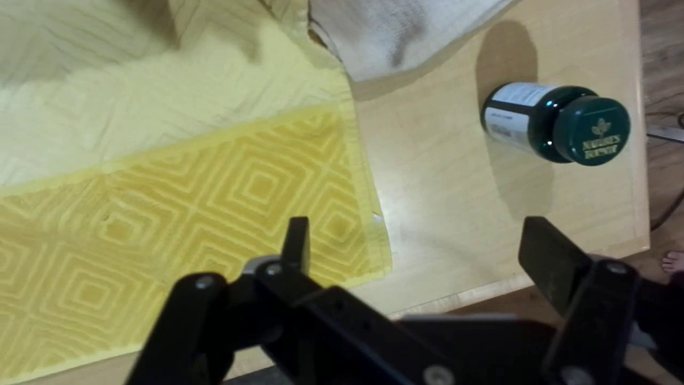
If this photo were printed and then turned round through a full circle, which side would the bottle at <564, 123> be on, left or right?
right
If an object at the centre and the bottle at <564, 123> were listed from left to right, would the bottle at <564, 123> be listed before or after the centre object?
after
